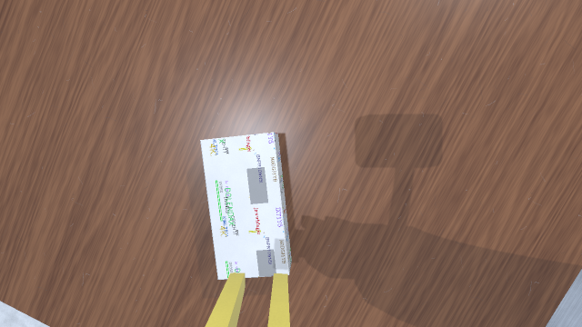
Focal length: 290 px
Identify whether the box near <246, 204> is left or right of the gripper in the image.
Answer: Easy: left.
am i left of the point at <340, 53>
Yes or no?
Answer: Yes.
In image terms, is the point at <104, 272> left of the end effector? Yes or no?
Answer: Yes.
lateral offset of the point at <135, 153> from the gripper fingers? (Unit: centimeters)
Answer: Maybe 13.4 centimeters to the left.
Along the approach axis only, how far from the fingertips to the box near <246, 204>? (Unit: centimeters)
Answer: Estimated 10.1 centimeters.
